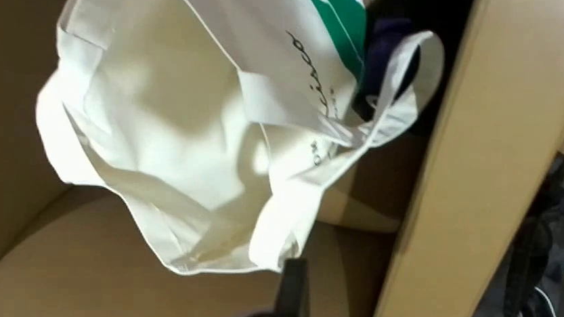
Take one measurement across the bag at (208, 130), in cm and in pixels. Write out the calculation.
Real size ~ 33.0 cm
Opposite edges: (38, 130), (405, 130)
Size in the image = 405 - 38 = 367 px
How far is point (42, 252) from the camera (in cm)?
74.2
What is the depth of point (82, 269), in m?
0.730
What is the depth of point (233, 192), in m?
0.622
